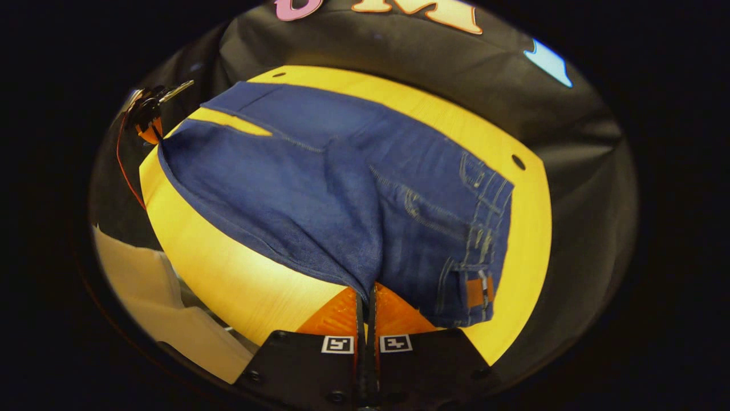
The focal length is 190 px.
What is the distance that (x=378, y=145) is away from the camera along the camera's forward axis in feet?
0.899

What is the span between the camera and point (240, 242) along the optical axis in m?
0.195

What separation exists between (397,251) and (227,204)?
24.5 centimetres

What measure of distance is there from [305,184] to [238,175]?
0.401 feet

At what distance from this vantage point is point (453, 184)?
259 millimetres

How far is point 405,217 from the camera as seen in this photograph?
235 millimetres

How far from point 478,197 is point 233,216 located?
36.5 centimetres

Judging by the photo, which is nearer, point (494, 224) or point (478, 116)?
point (494, 224)

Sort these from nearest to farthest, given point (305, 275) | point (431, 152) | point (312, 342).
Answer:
point (312, 342)
point (305, 275)
point (431, 152)

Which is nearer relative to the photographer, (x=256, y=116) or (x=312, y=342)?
(x=312, y=342)

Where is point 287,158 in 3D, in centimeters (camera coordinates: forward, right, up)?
(24.9, -11.9, 8.8)

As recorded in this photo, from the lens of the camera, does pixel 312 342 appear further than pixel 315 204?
No

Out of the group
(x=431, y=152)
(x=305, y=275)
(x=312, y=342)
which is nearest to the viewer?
(x=312, y=342)

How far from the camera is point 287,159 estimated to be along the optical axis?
0.814 feet

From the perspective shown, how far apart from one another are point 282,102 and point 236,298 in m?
0.417

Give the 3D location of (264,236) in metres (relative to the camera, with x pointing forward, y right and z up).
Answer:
(0.194, -0.121, -0.036)

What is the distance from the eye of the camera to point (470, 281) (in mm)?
195

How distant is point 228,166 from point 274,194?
0.125 meters

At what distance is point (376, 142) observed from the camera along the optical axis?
0.275 metres

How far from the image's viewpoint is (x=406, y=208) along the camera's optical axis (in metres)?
0.238

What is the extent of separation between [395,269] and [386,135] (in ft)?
0.775

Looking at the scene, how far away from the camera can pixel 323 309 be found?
0.106 meters

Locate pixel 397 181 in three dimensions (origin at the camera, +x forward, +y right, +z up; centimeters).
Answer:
(25.1, 4.4, 4.5)
